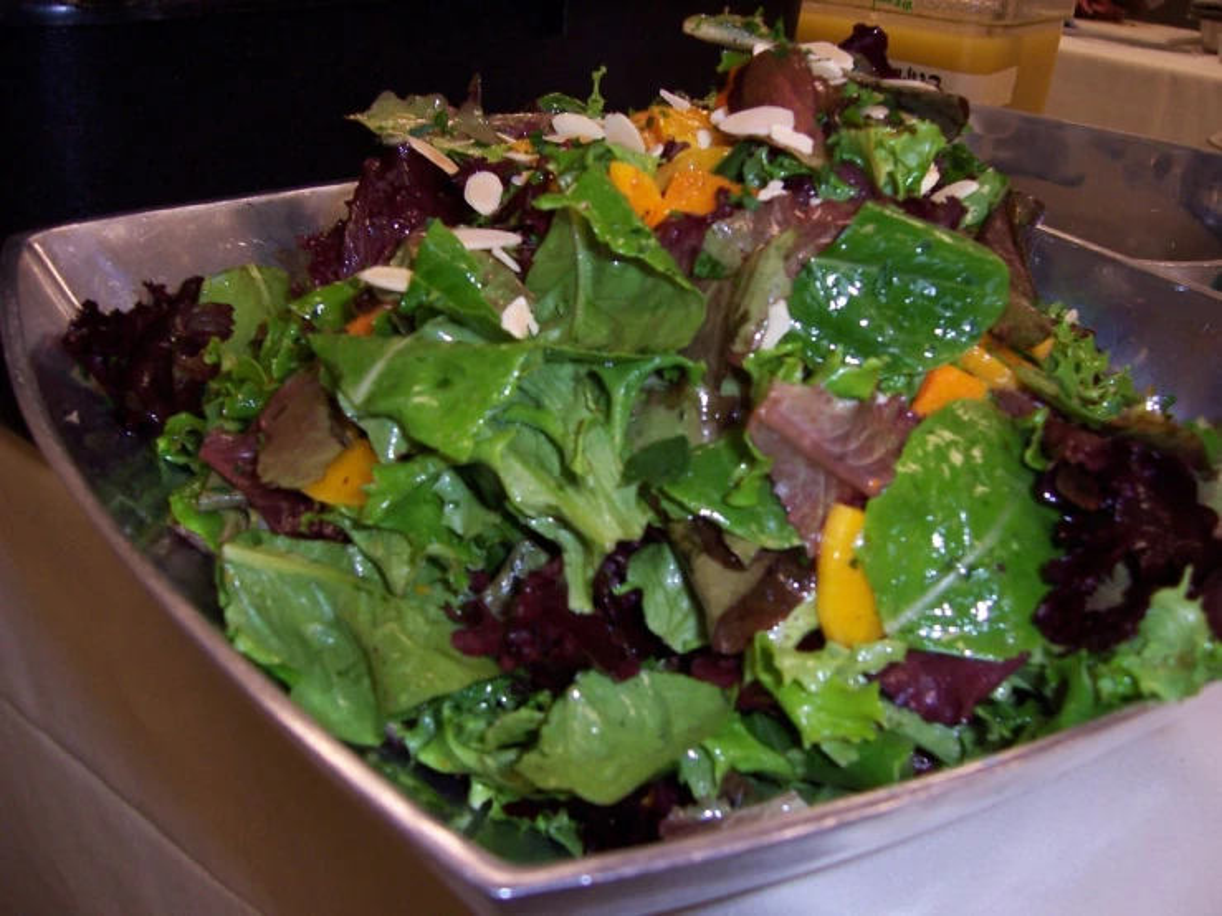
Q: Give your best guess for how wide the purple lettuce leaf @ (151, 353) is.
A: A grasp on the purple lettuce leaf @ (151, 353) requires a jaw opening of about 49 mm.
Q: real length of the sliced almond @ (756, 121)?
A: The physical length of the sliced almond @ (756, 121) comes to roughly 23 mm.
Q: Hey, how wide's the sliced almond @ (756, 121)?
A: To grasp the sliced almond @ (756, 121), the gripper must open about 9 mm.
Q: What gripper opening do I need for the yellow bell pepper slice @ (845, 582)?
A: The span of the yellow bell pepper slice @ (845, 582) from edge to edge is 14 mm.
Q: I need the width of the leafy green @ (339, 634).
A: The leafy green @ (339, 634) is roughly 42 mm across.
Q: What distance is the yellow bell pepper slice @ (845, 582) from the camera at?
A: The range from the camera to the yellow bell pepper slice @ (845, 582) is 424 mm.
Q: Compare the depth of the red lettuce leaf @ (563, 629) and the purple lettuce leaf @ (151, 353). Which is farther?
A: Comparing how far the red lettuce leaf @ (563, 629) and the purple lettuce leaf @ (151, 353) are from the camera, the farther is the purple lettuce leaf.
